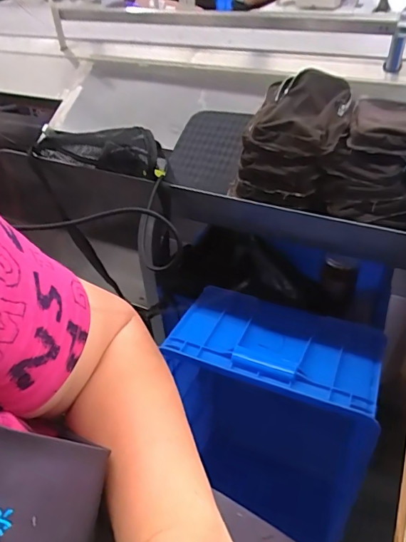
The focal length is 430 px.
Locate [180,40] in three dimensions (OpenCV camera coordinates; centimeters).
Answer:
(-5.5, -56.4, 104.7)

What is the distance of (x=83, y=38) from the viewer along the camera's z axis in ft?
3.656

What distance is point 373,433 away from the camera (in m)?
0.590

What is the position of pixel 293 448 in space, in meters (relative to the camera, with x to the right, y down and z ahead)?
(0.141, 0.274, 0.662)

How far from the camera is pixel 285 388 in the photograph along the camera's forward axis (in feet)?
2.080

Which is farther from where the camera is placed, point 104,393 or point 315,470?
point 315,470

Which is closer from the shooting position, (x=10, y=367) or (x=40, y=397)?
(x=10, y=367)

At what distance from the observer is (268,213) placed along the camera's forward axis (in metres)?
0.620

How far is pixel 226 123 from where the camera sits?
2.738ft

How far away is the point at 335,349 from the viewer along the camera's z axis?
0.708 m

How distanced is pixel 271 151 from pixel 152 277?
429 mm

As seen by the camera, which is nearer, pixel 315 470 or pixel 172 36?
pixel 315 470

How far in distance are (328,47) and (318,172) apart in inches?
18.75

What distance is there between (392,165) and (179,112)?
1.734 feet

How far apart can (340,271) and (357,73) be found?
42.2cm

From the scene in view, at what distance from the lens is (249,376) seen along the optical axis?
2.158 ft

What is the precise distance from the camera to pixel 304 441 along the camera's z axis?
653 mm

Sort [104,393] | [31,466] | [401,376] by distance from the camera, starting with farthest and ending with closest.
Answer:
[401,376]
[104,393]
[31,466]

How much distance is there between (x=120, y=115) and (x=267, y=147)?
59.4 cm

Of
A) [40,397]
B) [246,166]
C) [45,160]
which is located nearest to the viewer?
[40,397]

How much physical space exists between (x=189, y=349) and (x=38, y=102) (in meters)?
0.767

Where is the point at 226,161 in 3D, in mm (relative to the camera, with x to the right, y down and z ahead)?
(44, -203, 795)

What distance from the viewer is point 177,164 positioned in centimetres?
81.6
